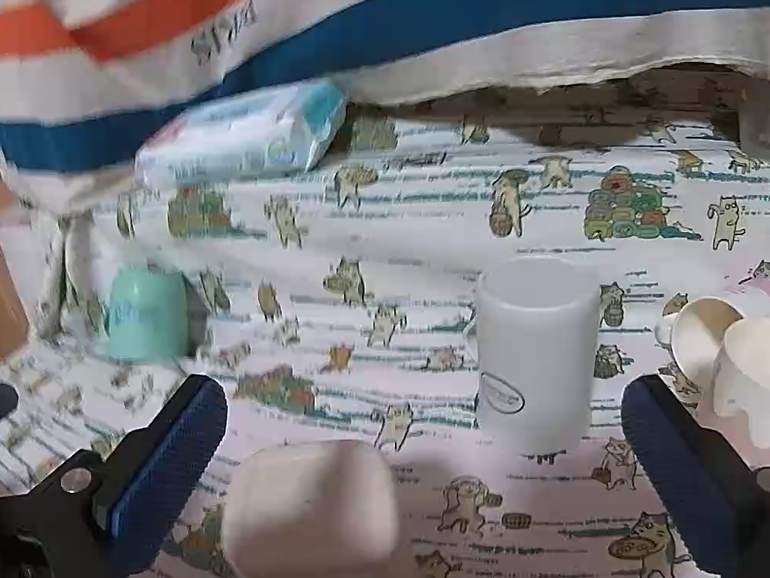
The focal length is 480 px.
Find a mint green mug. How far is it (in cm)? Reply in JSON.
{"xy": [148, 324], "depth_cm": 40.1}
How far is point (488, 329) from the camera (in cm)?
27.3
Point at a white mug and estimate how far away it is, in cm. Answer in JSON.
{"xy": [535, 303], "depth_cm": 25.5}
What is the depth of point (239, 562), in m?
0.124
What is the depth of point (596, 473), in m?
0.259
